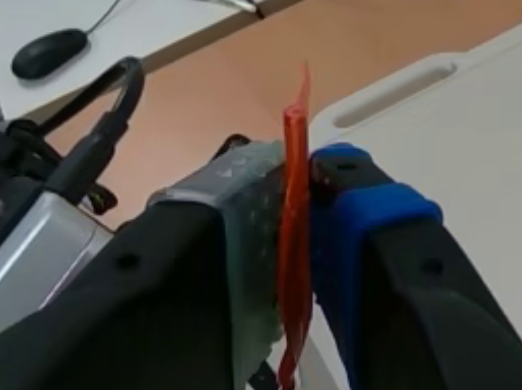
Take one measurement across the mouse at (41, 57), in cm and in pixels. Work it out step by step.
Real size ≈ 10.1 cm
Opposite edges: (17, 74), (81, 31)
Size in pixels = √((81 - 17)² + (74 - 31)²) = 77 px
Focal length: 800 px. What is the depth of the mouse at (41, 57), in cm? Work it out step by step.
Depth = focal length × real size / size in pixels = 800 × 10.1 / 77 = 104.9 cm
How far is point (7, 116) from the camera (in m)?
0.997
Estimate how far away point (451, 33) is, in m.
0.981
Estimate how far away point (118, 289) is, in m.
0.084
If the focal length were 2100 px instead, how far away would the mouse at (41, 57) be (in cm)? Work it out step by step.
Depth = focal length × real size / size in pixels = 2100 × 10.1 / 77 = 275.5 cm
